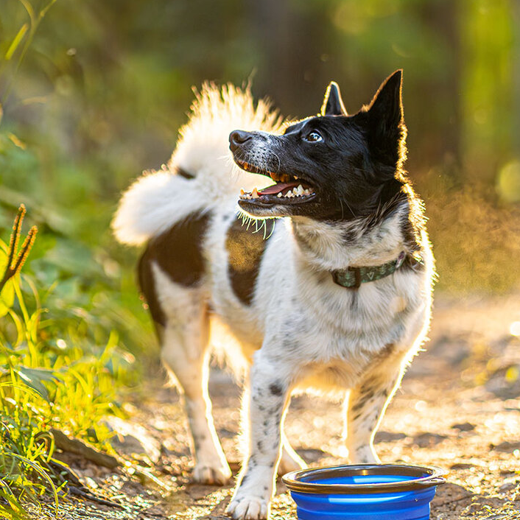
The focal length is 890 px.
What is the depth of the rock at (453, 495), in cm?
379.7
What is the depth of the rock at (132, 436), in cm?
441.0
